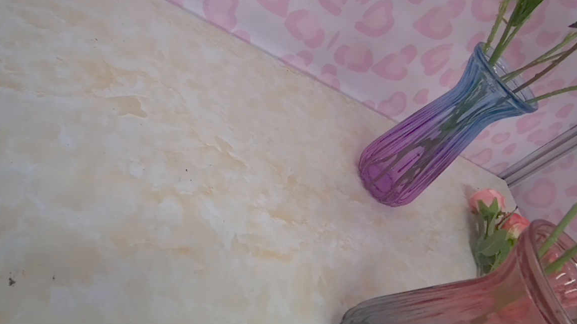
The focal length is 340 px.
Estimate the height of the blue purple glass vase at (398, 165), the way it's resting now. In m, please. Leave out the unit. 0.214
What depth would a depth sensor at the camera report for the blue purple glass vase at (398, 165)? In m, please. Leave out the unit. 0.483
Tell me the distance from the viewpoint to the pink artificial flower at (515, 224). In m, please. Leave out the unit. 0.636
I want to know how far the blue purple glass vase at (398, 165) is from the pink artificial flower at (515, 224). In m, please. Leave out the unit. 0.326
